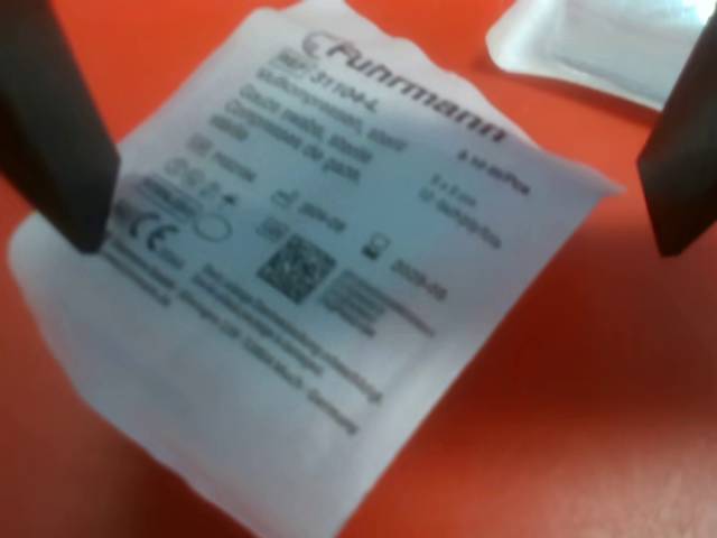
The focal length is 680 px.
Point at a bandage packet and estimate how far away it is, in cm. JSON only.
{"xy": [625, 49], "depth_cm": 13.9}
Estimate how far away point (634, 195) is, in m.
0.133
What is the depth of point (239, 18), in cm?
17.0
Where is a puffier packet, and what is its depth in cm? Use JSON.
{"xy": [332, 218], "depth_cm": 10.0}
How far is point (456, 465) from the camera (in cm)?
10.9
